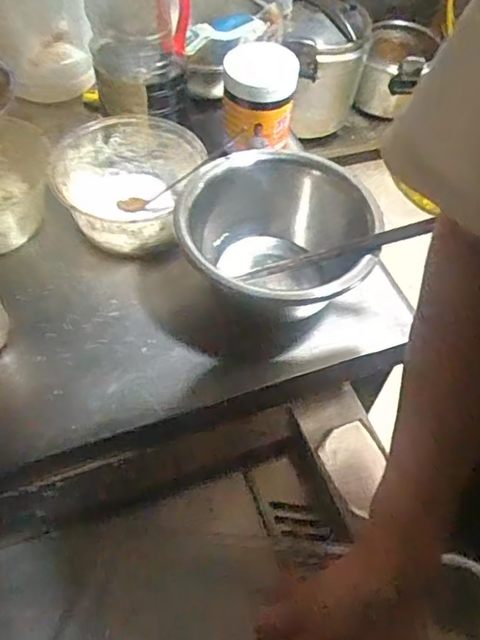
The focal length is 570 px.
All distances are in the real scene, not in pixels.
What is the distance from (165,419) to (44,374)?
0.12 meters

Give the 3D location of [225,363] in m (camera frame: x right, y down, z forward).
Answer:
(-0.014, 0.042, 0.555)

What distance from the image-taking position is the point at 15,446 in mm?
497

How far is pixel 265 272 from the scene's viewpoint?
0.57m

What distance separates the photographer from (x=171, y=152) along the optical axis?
2.179ft

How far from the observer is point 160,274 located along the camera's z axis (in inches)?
24.71

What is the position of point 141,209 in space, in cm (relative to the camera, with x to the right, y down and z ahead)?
(-11.6, -13.0, 66.2)

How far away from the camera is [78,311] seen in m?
0.58

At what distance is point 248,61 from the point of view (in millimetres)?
650

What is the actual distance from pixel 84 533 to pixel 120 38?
539 millimetres

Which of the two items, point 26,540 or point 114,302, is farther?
point 114,302

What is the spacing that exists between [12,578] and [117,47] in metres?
0.57

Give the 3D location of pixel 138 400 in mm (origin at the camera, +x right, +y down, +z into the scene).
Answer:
(-94, 74, 529)

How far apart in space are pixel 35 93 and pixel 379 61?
1490 millimetres

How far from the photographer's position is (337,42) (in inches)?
71.55

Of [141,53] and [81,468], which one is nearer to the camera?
[81,468]

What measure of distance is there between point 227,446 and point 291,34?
1.63 meters

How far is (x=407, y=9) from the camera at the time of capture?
235.7cm

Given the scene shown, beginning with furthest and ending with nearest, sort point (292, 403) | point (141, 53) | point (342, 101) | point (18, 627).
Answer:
point (342, 101)
point (141, 53)
point (292, 403)
point (18, 627)

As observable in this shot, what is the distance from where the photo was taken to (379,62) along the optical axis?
1939mm

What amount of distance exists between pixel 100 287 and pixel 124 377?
123 mm

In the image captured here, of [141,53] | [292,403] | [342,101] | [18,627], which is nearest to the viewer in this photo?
[18,627]
